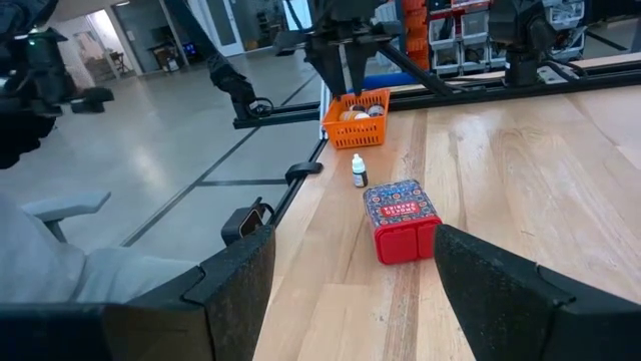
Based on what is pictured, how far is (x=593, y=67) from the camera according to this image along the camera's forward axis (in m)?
0.61

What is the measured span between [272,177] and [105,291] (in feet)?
5.51

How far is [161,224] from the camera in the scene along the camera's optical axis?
215.9 cm

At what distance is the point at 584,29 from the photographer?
5.748 feet

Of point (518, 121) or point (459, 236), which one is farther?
point (518, 121)

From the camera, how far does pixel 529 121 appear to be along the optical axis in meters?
0.52

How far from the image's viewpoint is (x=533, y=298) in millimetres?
62

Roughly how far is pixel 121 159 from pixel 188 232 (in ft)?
6.49

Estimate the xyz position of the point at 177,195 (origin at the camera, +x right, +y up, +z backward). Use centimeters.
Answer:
(-109.3, -9.8, -243.6)

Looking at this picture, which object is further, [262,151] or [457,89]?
[262,151]

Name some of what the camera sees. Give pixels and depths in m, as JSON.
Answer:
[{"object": "orange tray", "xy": [357, 118], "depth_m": 0.547}]

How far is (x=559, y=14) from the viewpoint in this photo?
1.75 meters

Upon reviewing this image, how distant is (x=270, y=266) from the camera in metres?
0.10

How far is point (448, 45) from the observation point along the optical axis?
213.5 cm

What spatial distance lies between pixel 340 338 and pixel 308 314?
0.04m

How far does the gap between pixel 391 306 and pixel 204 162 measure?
2.82m

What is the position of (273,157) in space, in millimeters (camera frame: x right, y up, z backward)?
(-400, 198, -2669)

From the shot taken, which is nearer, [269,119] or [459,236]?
[459,236]
